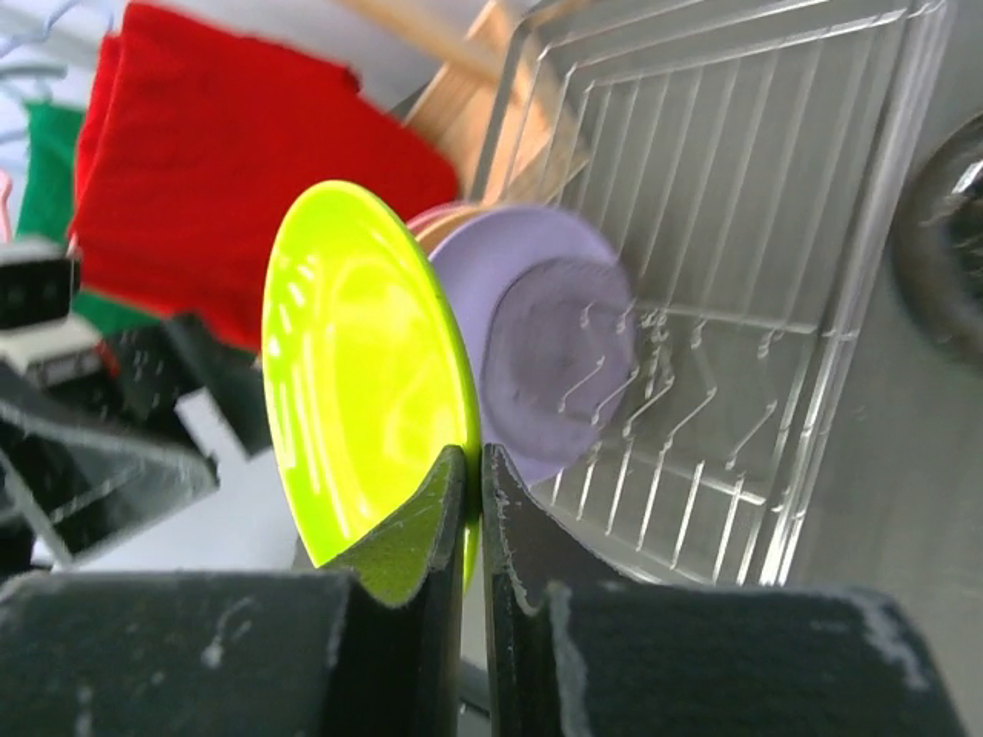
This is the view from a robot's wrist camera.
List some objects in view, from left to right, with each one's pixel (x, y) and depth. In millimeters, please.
1. green cloth: [46, 212], 567 mm
2. red cloth: [197, 140], 515 mm
3. purple plate: [478, 263], 392 mm
4. metal dish rack: [747, 168], 436 mm
5. black pan: [936, 246], 309 mm

